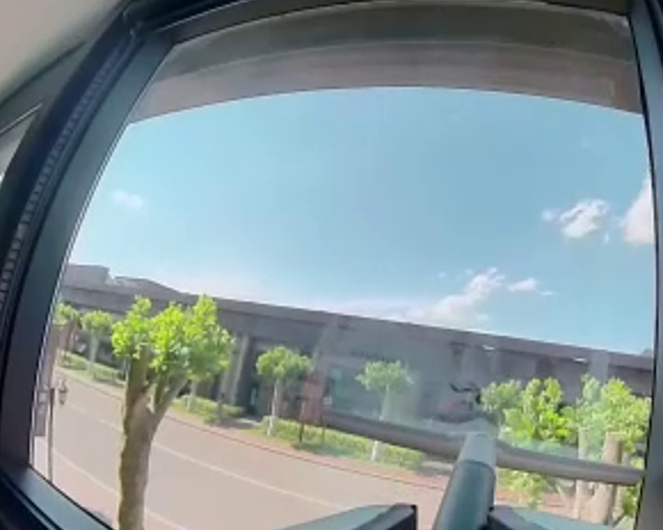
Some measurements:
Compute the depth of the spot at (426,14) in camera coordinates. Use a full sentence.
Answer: The range from the camera to the spot at (426,14) is 48.0 cm.
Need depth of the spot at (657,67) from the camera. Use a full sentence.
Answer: Seen from the camera, the spot at (657,67) lies at a depth of 23.2 cm.
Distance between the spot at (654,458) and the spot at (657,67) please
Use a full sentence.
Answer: The 3D distance between the spot at (654,458) and the spot at (657,67) comes to 37.4 cm.
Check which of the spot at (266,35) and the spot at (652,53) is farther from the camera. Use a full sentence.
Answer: Checking the spot at (266,35) against the spot at (652,53), the farther from the camera turns out to be the spot at (266,35).
